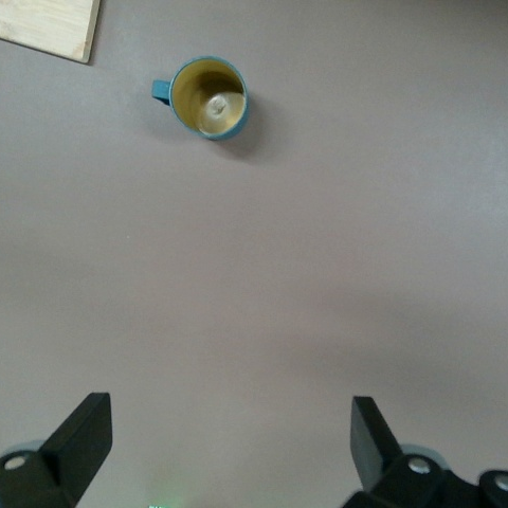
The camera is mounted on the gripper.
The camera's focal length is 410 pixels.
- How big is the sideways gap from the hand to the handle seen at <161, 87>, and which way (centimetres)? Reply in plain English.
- Lining my fingers up with the handle seen at <161, 87> takes a sideways move of 9.6 cm to the left.
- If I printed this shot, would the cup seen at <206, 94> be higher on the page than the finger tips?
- Yes.
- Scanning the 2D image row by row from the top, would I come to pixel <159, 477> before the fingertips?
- No.
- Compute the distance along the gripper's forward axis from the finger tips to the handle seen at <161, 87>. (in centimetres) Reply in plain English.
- The fingertips would come level with the handle seen at <161, 87> after a forward move of 30.7 cm.
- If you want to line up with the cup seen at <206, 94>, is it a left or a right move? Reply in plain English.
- With respect to the fingers, the cup seen at <206, 94> is located on the left.
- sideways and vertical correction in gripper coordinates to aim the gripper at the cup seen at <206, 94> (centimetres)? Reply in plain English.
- The in-plane displacement from the gripper axis to the cup seen at <206, 94> amounts to 5.5 cm to the left and 22.1 cm up.
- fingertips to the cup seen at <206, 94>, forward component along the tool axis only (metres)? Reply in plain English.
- In the pointing direction, the distance still to close between the jaws and the cup seen at <206, 94> is 0.383 m.
